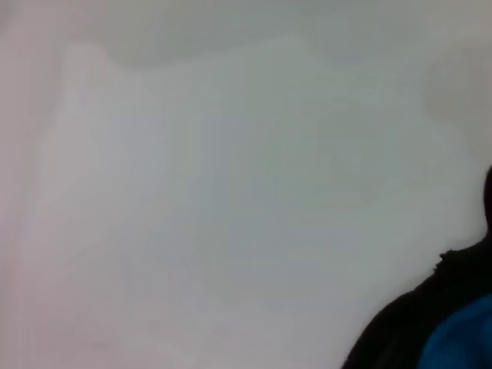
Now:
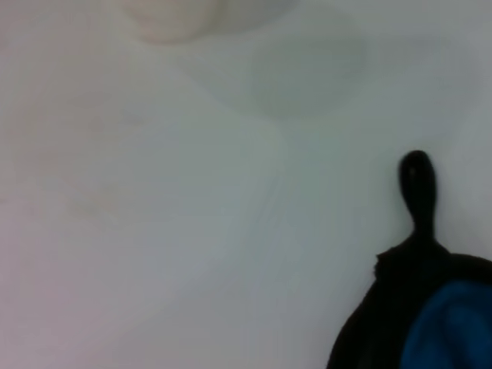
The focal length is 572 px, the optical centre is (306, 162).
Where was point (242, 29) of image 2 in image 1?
out of view
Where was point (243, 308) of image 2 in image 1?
out of view
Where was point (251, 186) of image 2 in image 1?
out of view
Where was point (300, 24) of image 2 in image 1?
out of view
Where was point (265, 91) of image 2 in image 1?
out of view
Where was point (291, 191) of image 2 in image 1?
out of view
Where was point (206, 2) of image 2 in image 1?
out of view
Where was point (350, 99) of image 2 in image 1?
out of view
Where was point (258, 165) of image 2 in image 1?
out of view
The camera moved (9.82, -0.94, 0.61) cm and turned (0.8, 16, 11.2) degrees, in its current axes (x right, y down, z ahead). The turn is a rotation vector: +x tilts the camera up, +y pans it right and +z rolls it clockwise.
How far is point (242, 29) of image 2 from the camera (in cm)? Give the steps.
Same point in image 1: out of view, so can't triangulate
Depth ≈ 27.0 cm
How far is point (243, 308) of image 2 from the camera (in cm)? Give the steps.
Same point in image 1: out of view, so can't triangulate
Depth ≈ 21.1 cm
